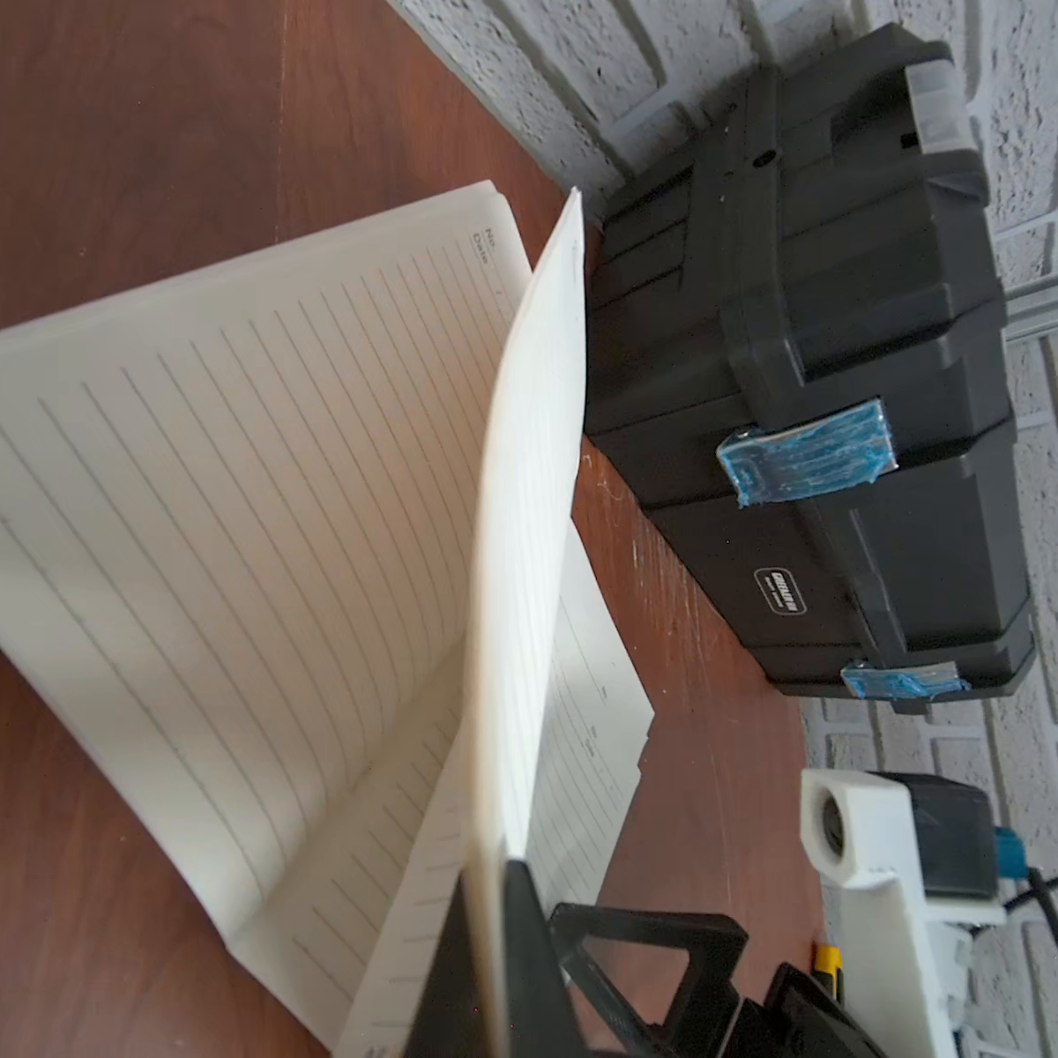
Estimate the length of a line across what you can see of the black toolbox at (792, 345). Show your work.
Actual span: about 41.1 cm
Endpoints: (767, 70), (825, 695)
Apparent span = sqrt((825 - 767)^2 + (695 - 70)^2) = 628 px
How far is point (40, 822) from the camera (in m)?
0.13
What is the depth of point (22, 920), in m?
0.12
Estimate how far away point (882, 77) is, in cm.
27.1
